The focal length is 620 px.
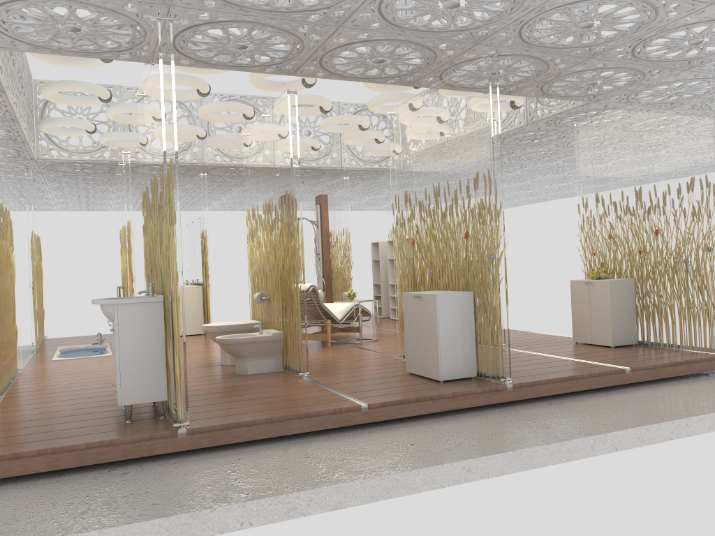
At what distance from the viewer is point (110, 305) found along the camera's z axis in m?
4.11

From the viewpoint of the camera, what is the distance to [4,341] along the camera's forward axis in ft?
18.0

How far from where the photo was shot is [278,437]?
4222mm

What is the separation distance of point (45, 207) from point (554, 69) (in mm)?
13148

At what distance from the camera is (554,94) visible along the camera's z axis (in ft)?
22.4

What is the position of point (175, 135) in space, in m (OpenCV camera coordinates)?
(-1.14, -0.83, 3.88)

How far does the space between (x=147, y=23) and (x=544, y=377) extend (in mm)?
4111

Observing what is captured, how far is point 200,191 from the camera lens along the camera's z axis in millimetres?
10051

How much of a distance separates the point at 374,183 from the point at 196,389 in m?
8.81

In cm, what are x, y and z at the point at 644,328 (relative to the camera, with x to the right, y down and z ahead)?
(309, 65, 665)

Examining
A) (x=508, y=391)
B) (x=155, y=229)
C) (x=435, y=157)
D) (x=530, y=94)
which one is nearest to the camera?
(x=155, y=229)

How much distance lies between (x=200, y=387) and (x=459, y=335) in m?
2.25

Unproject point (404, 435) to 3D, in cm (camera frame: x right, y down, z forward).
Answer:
(31, 112, 412)

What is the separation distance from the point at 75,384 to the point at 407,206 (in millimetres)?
3590

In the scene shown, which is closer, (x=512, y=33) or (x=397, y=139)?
(x=512, y=33)

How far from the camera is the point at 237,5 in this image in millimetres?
4238

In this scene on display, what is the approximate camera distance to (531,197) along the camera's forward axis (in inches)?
695

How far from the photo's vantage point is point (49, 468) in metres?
3.53

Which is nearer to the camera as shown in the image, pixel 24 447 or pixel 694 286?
pixel 24 447

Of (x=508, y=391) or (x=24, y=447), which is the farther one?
(x=508, y=391)

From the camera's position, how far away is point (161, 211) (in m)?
4.06

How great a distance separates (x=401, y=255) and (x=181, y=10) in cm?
314

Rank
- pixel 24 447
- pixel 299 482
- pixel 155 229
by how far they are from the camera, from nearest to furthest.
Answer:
1. pixel 299 482
2. pixel 24 447
3. pixel 155 229
